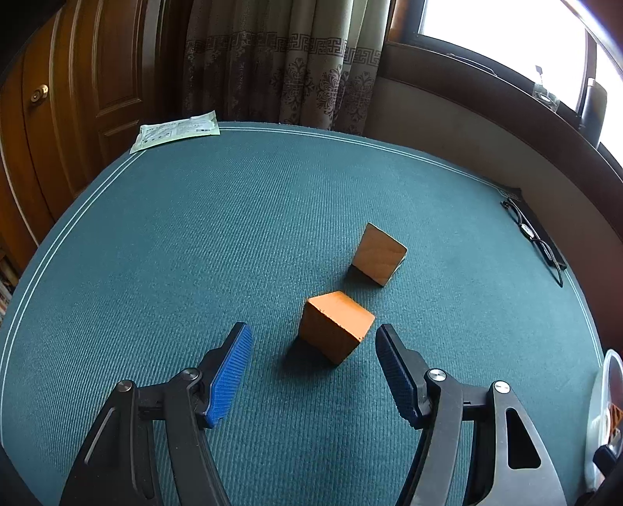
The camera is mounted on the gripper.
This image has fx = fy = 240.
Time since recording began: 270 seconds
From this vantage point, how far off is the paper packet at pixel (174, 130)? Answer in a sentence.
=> The camera is separated from the paper packet at pixel (174, 130) by 293 millimetres.
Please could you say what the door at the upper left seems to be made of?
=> Brown wood
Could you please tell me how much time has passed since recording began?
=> 270 seconds
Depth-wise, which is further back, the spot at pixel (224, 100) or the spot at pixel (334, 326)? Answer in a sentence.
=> Between the spot at pixel (224, 100) and the spot at pixel (334, 326), the one lying at greater depth is the spot at pixel (224, 100).
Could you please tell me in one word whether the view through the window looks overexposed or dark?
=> Overexposed
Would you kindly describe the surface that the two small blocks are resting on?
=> They are resting on a ribbed, teal-coloured surface with pale lines near its edges.
